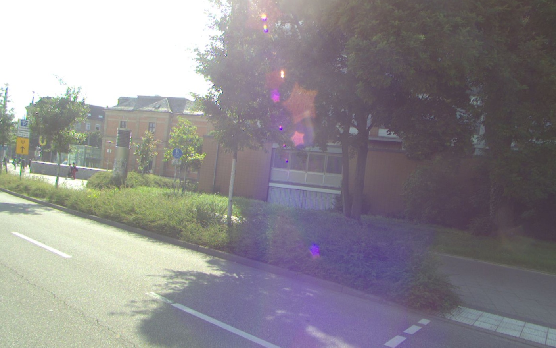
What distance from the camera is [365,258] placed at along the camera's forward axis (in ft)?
23.0

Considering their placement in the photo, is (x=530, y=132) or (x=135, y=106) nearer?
(x=530, y=132)

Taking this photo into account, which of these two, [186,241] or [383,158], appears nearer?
[186,241]

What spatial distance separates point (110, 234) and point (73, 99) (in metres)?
10.1

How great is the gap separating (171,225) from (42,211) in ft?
20.8

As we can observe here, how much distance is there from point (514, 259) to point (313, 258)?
7.52 meters

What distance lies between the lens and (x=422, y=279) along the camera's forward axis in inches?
245

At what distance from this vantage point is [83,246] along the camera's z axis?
8.12 m

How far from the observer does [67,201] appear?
1507 cm

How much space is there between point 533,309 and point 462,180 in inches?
798

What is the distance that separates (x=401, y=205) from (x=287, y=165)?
9.01m

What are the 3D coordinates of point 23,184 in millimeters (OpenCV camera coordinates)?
(-12108, 487, 19121)

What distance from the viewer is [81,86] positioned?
1766cm

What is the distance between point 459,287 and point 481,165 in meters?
18.5

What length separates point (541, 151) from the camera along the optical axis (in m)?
11.4

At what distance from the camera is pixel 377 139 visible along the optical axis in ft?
131

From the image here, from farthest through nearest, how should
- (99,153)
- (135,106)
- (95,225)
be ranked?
(135,106), (99,153), (95,225)

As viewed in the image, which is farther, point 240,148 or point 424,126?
point 424,126

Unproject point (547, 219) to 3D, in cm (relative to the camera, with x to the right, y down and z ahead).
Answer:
(1327, 212, 1874)

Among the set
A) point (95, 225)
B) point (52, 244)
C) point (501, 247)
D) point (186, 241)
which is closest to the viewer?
point (52, 244)

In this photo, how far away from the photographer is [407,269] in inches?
252

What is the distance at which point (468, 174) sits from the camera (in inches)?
995

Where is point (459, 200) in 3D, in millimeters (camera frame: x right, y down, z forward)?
(10778, 1520, 22878)
